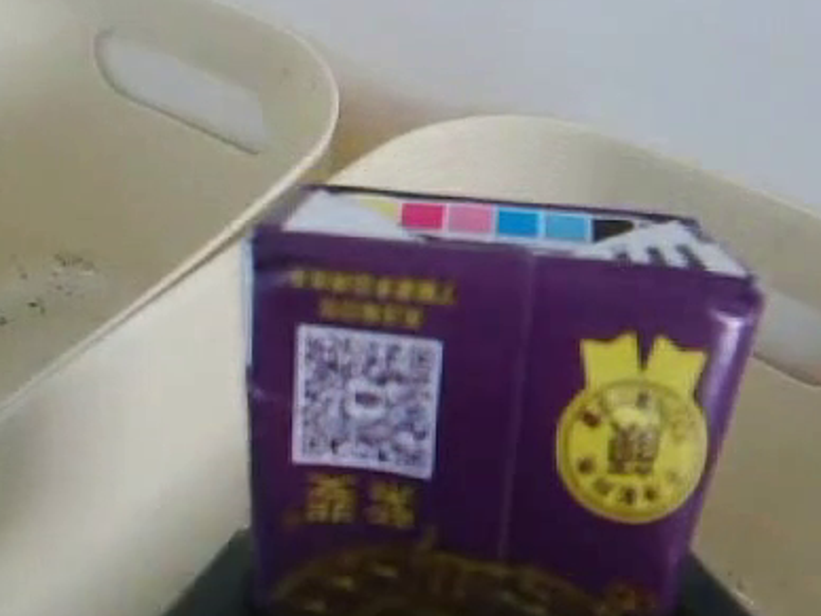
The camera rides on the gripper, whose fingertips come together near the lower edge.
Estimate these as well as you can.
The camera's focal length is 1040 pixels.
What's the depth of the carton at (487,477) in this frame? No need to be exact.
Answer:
85 millimeters
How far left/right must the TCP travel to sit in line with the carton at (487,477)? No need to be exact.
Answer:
2 millimeters right
